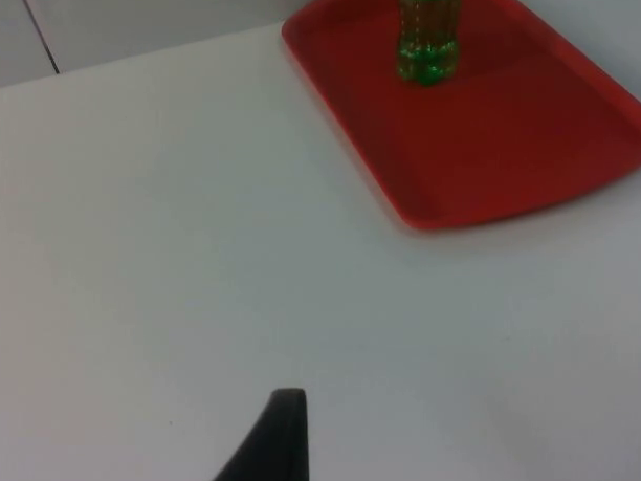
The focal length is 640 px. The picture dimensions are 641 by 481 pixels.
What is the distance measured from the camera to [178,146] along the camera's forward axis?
24.43 inches

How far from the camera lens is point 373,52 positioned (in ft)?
2.280

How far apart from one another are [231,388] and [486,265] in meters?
0.216

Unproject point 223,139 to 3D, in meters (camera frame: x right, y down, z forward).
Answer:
(-0.093, -0.097, 0.623)

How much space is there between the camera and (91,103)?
676 mm

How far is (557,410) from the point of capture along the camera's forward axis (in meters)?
0.420

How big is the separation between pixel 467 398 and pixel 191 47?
19.88 inches

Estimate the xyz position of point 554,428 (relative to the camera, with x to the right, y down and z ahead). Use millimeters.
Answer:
(150, 121, 412)

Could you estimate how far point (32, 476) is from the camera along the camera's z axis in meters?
0.415

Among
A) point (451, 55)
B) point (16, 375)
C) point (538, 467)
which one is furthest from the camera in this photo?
point (451, 55)

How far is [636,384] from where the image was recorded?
0.429 meters

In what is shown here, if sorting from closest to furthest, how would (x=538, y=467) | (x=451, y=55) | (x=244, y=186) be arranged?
(x=538, y=467) → (x=244, y=186) → (x=451, y=55)

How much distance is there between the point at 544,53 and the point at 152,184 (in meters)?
0.417

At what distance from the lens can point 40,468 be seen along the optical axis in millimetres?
418

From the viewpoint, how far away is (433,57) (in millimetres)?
631

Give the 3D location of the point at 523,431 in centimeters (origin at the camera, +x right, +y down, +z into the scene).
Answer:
(13.0, 12.3, 41.2)

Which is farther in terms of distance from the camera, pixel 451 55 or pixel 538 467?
pixel 451 55

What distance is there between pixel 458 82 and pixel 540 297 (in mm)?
266

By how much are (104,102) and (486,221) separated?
1.343 ft

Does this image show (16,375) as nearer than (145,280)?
Yes

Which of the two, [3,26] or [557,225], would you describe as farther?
[3,26]

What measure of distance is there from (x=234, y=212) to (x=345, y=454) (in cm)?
23.7

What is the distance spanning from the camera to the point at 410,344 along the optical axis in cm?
45.9
